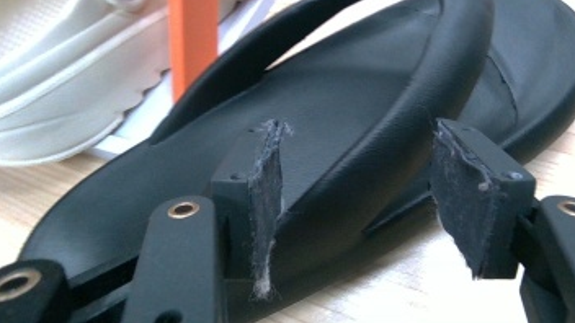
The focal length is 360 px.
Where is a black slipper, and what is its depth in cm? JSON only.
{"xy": [358, 93], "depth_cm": 15.9}
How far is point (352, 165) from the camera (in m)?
0.112
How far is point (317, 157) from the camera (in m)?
0.134
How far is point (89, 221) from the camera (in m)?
0.136
